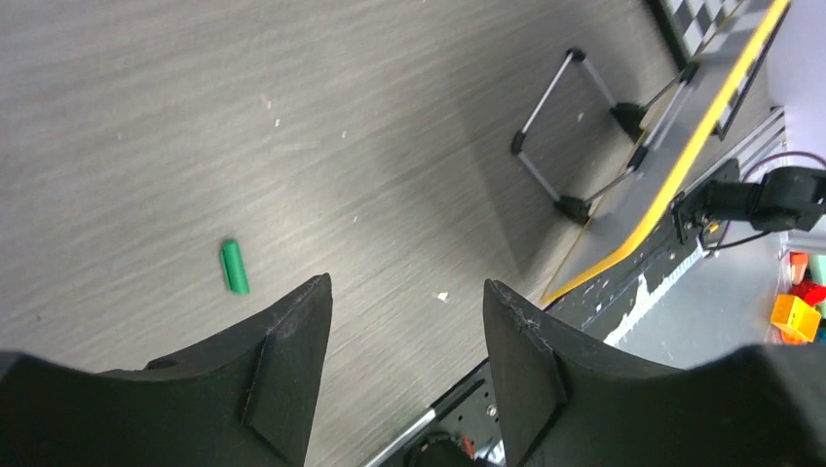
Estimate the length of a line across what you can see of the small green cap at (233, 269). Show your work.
True span ≈ 4.4 cm
Opposite edges: (227, 238), (239, 294)
Span in pixels = √((239 - 227)² + (294 - 238)²) = 57 px
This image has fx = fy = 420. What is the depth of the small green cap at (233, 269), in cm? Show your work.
Distance from the camera = focal length · true span / span in pixels = 420 · 4.4 / 57 = 32.4 cm
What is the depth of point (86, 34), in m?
0.261
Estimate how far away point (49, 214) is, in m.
0.263
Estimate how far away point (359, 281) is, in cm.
38.2
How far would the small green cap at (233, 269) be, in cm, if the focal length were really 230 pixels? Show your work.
Distance from the camera = focal length · true span / span in pixels = 230 · 4.4 / 57 = 17.8 cm
